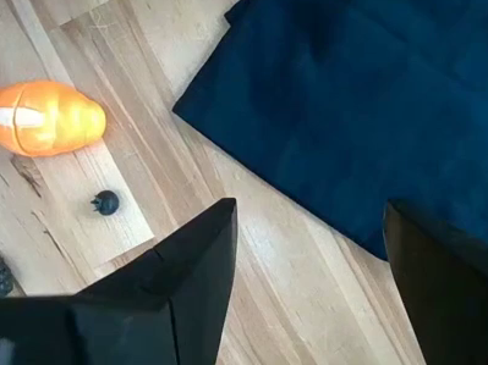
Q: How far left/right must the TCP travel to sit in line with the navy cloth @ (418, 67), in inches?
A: 3.0 in to the right
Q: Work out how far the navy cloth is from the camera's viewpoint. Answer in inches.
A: about 9.6 in
